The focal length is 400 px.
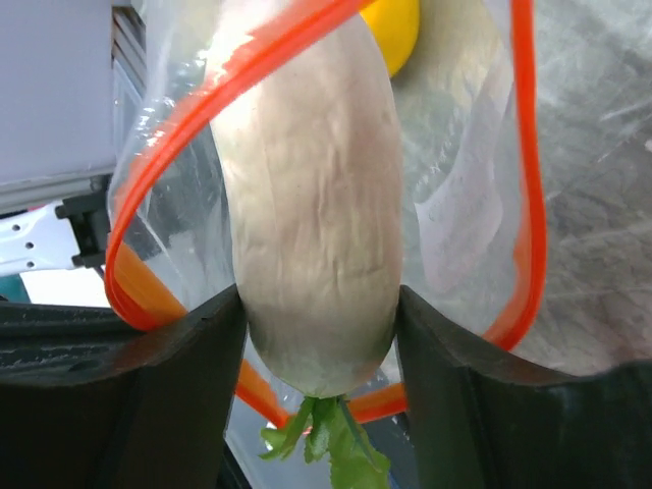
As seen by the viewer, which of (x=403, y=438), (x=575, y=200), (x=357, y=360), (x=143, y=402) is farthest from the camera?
(x=403, y=438)

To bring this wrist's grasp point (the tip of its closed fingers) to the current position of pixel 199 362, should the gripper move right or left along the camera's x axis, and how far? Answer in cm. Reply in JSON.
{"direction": "left", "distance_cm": 2.6}

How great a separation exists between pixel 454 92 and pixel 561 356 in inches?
6.41

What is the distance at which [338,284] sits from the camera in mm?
108

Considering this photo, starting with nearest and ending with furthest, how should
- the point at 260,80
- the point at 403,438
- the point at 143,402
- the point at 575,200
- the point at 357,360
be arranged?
the point at 143,402, the point at 260,80, the point at 357,360, the point at 575,200, the point at 403,438

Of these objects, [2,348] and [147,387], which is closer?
[147,387]

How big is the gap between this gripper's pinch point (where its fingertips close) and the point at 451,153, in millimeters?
138

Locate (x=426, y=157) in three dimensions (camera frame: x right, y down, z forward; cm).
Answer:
(5.8, -5.4, 25.3)

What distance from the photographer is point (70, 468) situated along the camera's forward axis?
55mm

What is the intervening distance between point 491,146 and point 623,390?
207 mm

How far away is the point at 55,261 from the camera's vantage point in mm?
365

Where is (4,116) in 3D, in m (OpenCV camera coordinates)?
(-0.463, -0.177, 0.556)

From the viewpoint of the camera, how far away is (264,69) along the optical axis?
0.297 ft

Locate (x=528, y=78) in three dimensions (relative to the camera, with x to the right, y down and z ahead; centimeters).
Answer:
(9.6, -8.1, 19.6)

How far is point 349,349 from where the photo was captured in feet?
0.382

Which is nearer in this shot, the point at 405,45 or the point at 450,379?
the point at 450,379

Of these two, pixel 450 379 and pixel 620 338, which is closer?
pixel 450 379

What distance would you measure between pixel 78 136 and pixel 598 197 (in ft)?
2.408

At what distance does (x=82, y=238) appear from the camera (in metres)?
0.367

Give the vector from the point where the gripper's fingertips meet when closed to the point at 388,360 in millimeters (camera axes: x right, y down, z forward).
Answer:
(52, 82, 191)

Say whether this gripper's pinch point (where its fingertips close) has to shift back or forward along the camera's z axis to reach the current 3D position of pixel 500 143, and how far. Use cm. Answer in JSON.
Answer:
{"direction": "forward", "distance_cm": 6.7}

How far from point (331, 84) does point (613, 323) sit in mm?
196

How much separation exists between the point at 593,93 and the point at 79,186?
73.9cm

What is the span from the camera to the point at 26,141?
605mm

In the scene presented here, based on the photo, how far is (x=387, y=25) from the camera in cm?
20.1

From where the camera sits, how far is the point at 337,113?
0.094m

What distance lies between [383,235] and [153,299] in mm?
66
